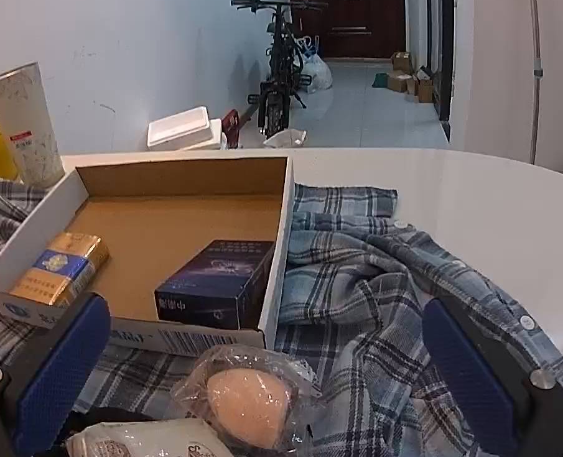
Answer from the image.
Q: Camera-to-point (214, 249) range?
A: 27.4 cm
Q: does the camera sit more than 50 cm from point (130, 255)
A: No
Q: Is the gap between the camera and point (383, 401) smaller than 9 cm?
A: No
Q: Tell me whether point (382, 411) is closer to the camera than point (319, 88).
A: Yes
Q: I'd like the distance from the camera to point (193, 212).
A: 35.4 cm
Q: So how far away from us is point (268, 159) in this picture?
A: 34.1 cm
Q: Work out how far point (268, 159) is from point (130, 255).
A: 15.1 cm
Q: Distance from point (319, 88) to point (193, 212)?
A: 276.8 cm
